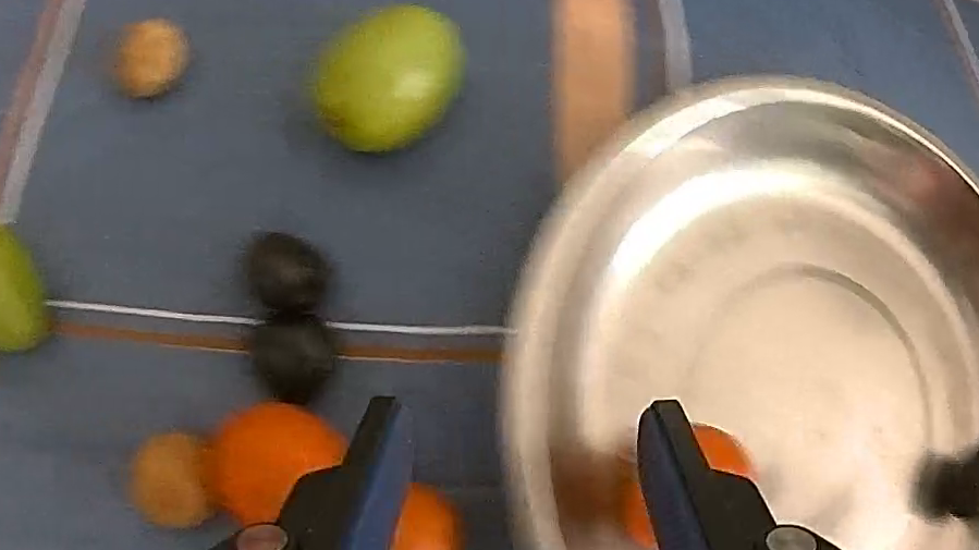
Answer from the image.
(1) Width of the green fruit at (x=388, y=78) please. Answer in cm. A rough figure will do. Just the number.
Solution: 5
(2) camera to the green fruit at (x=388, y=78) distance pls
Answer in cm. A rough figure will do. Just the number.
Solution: 19
